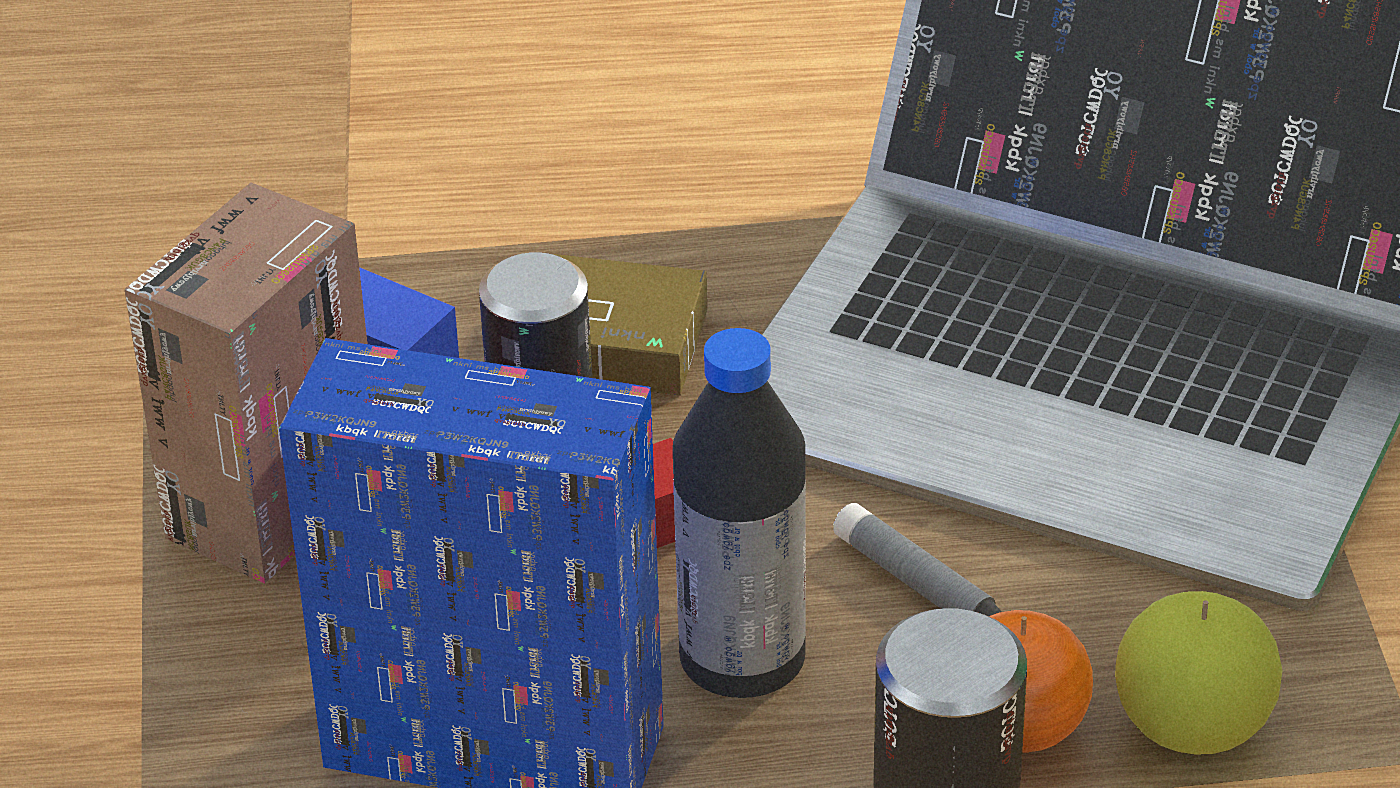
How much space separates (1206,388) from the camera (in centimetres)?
182.9

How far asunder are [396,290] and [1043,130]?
37.3cm

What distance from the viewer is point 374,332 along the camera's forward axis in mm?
1791

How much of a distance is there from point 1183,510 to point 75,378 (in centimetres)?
131.3

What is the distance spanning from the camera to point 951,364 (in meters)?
1.846

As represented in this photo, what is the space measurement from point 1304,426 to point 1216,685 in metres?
0.244

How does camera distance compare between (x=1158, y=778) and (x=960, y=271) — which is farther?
(x=960, y=271)

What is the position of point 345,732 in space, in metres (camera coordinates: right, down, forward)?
(-0.165, 0.157, 1.632)

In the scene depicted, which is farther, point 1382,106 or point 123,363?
point 123,363

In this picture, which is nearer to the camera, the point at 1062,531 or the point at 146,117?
the point at 1062,531

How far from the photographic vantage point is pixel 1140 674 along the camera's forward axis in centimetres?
161.6

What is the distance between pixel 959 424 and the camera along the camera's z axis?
181.1 cm

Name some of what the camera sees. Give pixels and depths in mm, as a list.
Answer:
- marker (910, 562): 1726 mm
- box (238, 366): 1658 mm

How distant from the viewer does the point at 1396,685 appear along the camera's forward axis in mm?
1680

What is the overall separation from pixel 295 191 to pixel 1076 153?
1.230 m

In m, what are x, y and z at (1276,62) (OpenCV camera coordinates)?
(0.308, -0.177, 1.875)

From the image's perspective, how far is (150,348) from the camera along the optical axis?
1684 mm

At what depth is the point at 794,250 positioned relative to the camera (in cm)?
194.2
